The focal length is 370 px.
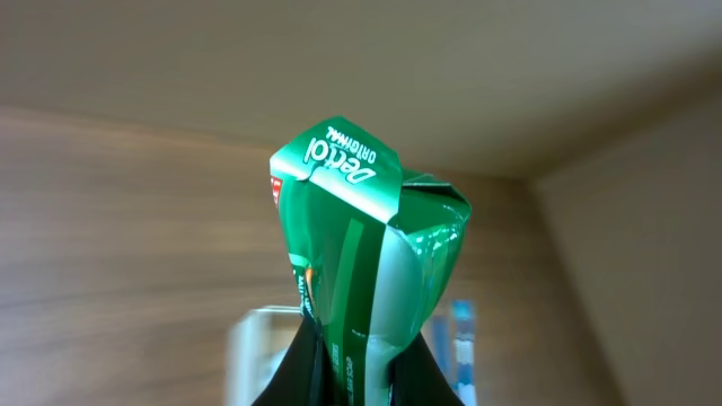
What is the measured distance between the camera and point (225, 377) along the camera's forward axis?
0.428m

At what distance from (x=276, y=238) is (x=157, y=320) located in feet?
0.612

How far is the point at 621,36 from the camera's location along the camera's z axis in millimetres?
520

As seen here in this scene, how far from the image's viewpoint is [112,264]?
0.424 meters

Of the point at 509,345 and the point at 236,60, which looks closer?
the point at 236,60

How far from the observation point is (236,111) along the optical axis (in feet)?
1.633

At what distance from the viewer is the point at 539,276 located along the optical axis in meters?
0.830

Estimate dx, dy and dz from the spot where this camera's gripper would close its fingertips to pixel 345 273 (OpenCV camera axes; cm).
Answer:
(-0.2, -2.1, -2.8)

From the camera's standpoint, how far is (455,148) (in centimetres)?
74.2

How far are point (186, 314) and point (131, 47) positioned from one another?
11.89 inches

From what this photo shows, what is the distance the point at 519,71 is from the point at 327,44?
12.00 inches

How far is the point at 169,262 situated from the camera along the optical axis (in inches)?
17.96

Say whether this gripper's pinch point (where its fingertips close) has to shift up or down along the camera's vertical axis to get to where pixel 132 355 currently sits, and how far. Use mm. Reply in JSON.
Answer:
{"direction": "down", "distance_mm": 131}

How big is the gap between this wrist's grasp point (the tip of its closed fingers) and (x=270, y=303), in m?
0.431

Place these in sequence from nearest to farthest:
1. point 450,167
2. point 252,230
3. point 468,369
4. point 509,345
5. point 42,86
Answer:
point 42,86
point 252,230
point 468,369
point 509,345
point 450,167

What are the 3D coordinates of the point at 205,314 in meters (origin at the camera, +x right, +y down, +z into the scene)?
(-0.192, 0.136, 0.450)

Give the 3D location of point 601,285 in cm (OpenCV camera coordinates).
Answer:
(56.3, 19.2, 85.1)

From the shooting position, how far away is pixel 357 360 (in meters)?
0.069

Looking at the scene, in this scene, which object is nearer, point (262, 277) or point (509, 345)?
point (262, 277)

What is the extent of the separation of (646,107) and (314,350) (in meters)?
0.915

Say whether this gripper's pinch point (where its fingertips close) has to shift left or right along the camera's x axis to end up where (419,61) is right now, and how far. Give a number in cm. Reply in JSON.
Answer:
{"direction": "right", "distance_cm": 7.6}

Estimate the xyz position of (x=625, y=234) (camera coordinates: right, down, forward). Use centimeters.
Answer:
(59.7, 6.8, 82.1)

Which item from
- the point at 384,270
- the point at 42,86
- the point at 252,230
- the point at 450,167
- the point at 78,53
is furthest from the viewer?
the point at 450,167

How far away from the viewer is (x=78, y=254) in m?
0.411

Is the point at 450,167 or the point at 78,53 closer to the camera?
the point at 78,53

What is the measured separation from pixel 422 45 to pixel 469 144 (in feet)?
1.068

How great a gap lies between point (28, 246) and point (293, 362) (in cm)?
47.6
